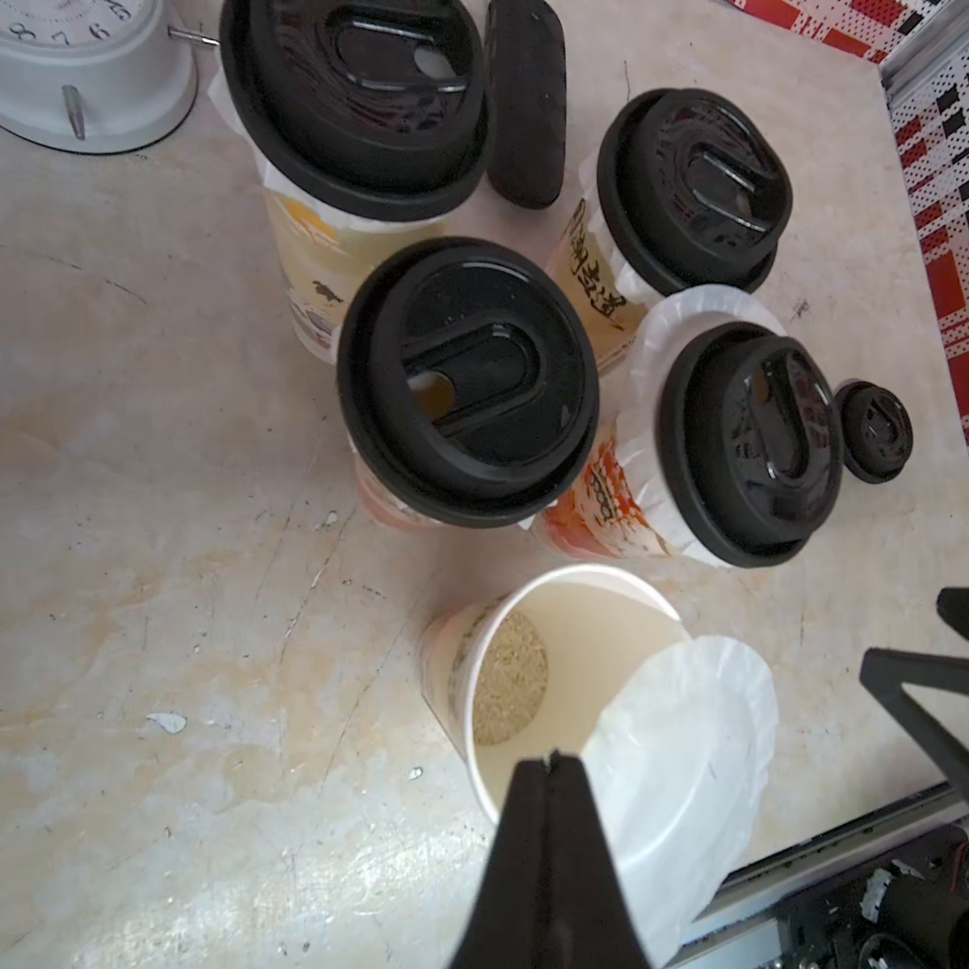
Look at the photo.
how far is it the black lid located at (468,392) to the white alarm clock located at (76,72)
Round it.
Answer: 28 centimetres
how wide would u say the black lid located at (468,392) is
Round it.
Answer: 8 centimetres
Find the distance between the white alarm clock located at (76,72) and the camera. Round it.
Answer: 26 centimetres
